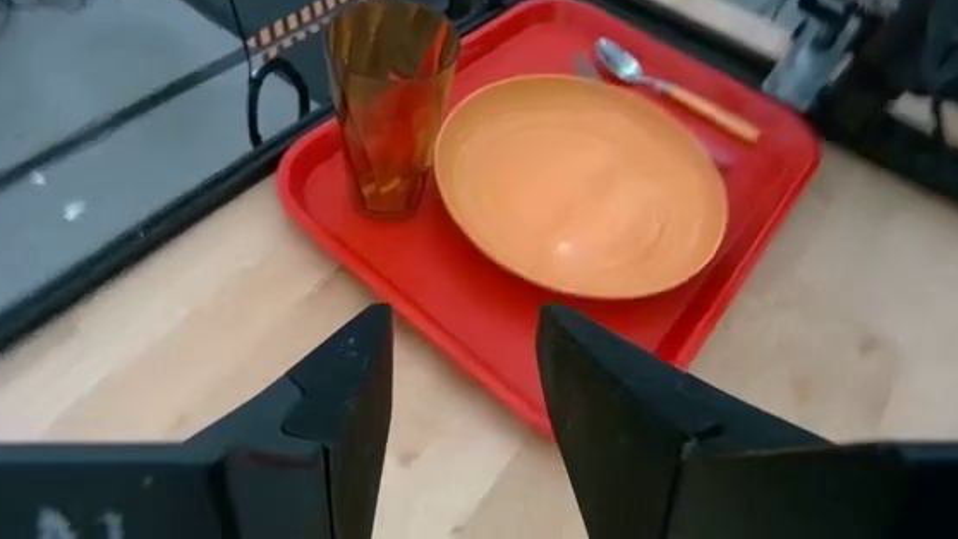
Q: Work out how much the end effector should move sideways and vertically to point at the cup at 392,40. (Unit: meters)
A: left 0.030 m, then up 0.051 m
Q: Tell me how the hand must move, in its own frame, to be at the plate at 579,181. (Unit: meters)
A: right 0.134 m, then down 0.070 m, then forward 0.393 m
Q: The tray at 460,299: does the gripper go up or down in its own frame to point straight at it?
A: down
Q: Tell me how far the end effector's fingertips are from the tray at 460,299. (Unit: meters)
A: 0.321 m
